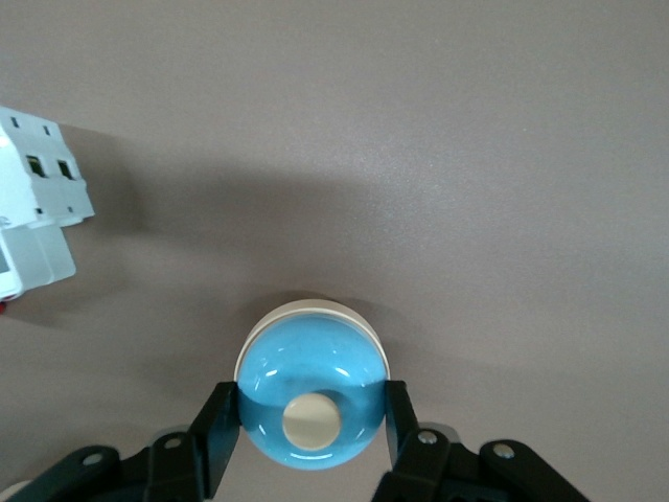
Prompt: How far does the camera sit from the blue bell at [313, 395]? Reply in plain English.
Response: The blue bell at [313, 395] lies at roughly 13.4 cm from the camera.

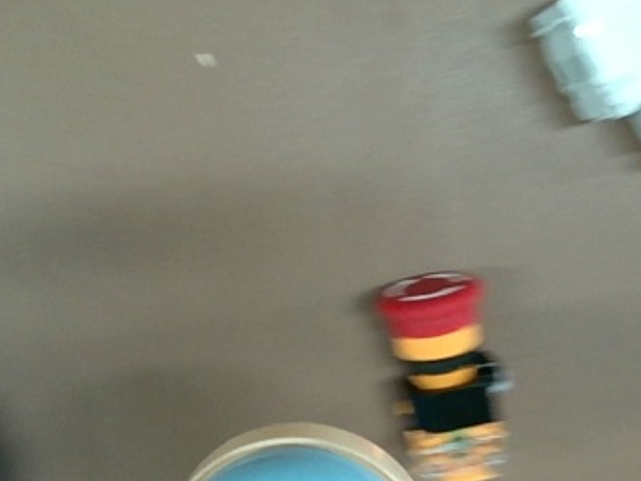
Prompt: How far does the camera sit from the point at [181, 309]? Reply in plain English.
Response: The point at [181, 309] lies at roughly 28.6 cm from the camera.

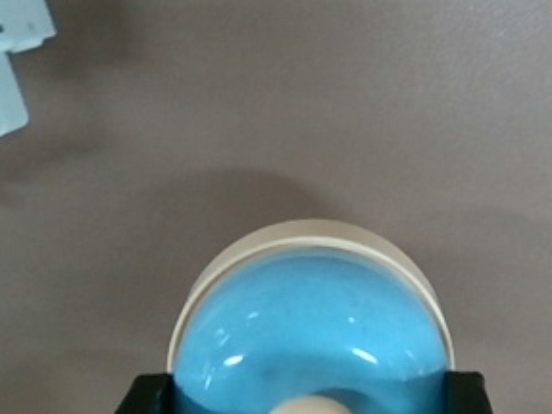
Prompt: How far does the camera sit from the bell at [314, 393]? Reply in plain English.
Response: The bell at [314, 393] lies at roughly 13.9 cm from the camera.

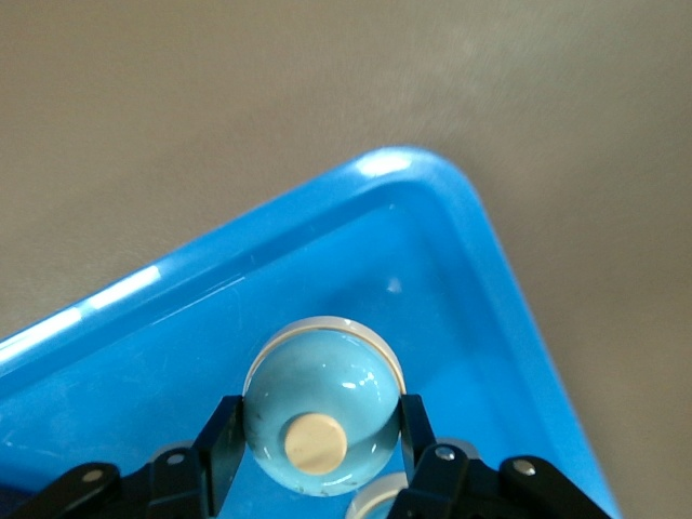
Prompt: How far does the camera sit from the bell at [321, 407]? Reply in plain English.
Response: The bell at [321, 407] lies at roughly 13.3 cm from the camera.

